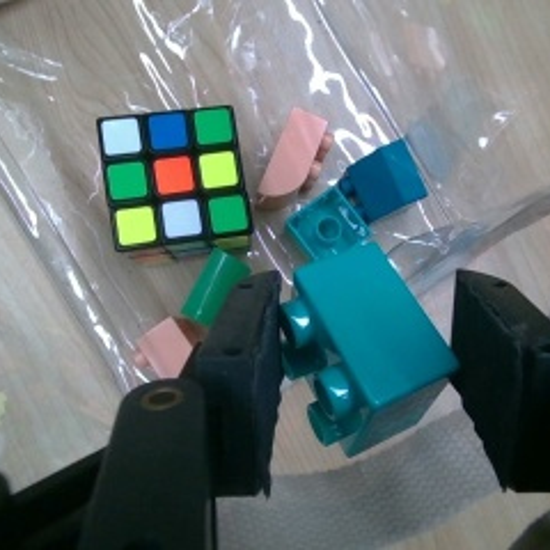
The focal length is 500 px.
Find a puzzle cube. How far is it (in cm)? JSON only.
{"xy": [170, 152], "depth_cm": 20.3}
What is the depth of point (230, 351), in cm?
7.3
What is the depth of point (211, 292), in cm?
21.7
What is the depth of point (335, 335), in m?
0.09
